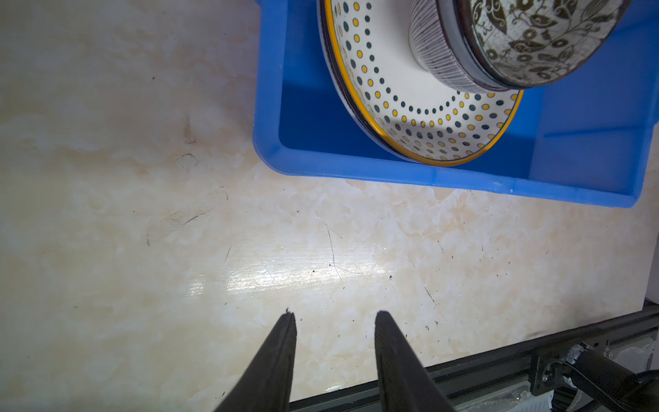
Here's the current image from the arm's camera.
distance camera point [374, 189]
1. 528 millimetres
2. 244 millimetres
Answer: 2. 244 millimetres
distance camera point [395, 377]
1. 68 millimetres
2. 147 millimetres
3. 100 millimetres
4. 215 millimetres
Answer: 1. 68 millimetres
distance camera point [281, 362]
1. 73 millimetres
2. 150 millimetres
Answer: 1. 73 millimetres
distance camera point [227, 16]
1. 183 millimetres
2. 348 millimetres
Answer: 1. 183 millimetres
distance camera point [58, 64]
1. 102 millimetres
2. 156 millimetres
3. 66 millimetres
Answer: 2. 156 millimetres
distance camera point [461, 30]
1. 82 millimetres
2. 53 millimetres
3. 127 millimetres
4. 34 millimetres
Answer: 3. 127 millimetres
